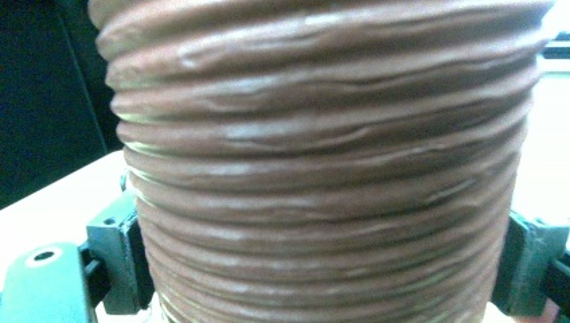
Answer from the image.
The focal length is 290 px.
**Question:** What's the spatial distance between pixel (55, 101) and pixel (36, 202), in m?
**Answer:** Estimated: 0.801 m.

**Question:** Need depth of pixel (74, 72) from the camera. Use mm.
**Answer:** The depth is 1141 mm.

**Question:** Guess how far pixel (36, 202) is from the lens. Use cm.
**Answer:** The depth is 48.8 cm.

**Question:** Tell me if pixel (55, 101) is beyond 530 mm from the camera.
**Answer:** Yes

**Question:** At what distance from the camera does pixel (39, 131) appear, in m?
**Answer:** It's about 1.047 m away.

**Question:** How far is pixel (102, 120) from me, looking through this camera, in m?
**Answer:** 1.263 m.

